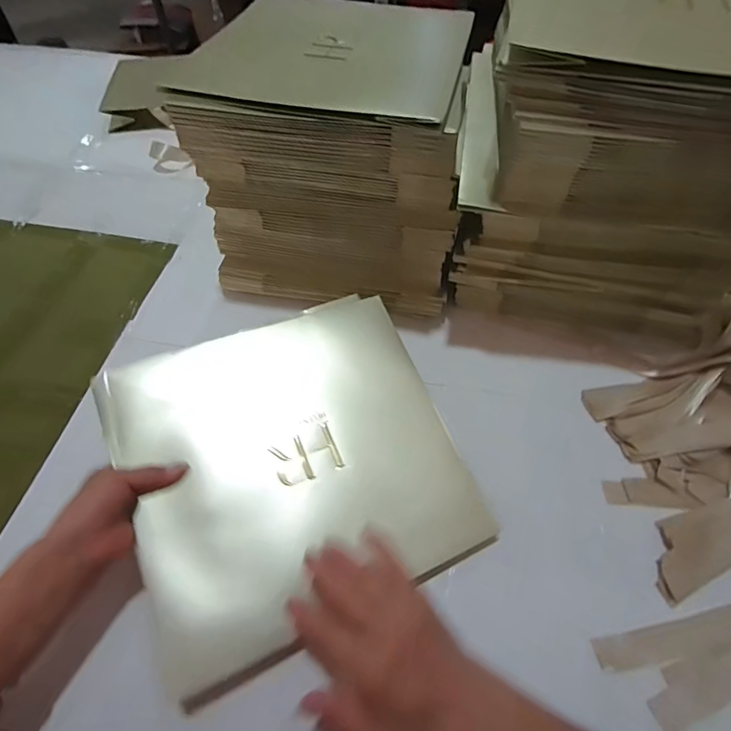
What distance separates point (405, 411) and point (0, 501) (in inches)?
17.94

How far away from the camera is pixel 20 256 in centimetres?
61.7

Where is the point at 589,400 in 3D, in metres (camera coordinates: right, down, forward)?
(0.267, 0.041, 0.492)

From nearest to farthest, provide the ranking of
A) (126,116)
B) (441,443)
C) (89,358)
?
(441,443) < (89,358) < (126,116)

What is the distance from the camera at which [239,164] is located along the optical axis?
467 mm

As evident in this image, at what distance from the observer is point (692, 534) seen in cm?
39.7

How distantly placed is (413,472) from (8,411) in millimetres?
463

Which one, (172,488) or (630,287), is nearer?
(172,488)

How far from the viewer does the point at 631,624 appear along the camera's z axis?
366 mm

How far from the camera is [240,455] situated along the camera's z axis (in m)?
0.406

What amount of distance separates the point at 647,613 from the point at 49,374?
0.686 metres

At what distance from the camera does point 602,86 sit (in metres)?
0.331

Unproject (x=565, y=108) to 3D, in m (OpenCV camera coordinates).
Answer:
(0.171, -0.221, 0.350)

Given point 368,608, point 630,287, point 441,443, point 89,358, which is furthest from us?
point 89,358

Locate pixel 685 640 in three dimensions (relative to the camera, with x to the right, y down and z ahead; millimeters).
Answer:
(276, 236, 358)

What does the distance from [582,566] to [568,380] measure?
212 millimetres

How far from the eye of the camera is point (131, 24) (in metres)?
1.846

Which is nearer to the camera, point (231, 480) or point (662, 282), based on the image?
point (231, 480)

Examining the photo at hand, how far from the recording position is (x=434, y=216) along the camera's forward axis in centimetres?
48.6

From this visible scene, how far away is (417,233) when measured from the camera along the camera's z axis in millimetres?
504

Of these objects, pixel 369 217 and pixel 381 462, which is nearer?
pixel 381 462

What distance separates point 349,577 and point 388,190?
0.393 metres

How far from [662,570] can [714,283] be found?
31.2 centimetres
